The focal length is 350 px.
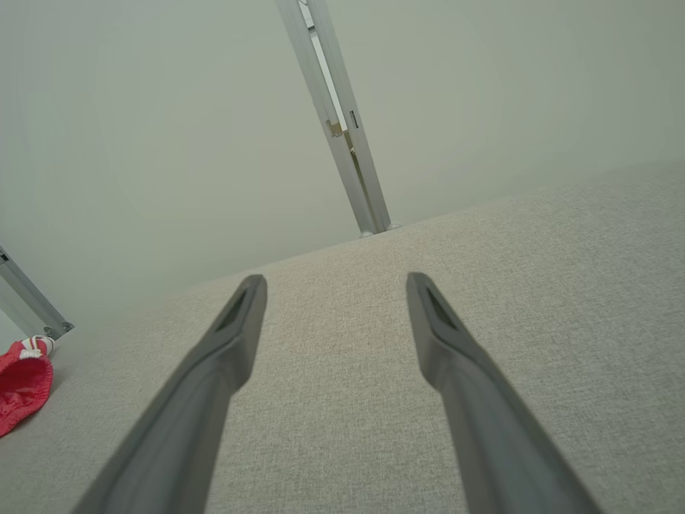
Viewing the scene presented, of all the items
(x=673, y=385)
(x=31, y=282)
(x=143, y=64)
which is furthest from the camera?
(x=31, y=282)

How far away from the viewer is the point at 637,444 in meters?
0.190

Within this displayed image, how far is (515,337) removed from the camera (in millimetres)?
271

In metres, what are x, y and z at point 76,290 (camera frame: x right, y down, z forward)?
(-0.777, 0.098, 0.978)

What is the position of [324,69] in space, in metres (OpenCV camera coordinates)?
(-0.035, -0.363, 0.675)

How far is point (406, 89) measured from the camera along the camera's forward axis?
0.675 m

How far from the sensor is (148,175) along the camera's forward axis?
794 millimetres

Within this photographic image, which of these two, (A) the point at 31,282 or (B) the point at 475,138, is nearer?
(B) the point at 475,138

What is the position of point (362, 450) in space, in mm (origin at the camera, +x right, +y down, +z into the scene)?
(13, 130, 237)

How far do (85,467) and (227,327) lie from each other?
1.138ft

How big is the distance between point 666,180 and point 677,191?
33 mm

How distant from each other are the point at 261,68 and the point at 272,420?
64.5cm

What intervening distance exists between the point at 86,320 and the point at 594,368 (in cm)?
124.3

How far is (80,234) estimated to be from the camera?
884mm

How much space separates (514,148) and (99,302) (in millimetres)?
1150

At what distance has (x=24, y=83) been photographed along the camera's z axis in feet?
2.325

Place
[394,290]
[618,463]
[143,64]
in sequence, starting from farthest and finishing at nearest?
[143,64], [394,290], [618,463]

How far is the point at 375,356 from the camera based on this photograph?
0.299m

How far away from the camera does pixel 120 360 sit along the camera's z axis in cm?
43.4

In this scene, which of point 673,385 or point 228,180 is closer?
point 673,385

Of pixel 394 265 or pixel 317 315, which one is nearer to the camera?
pixel 317 315

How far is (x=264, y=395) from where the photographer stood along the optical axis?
301 mm

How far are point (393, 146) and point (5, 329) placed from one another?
1.066 metres
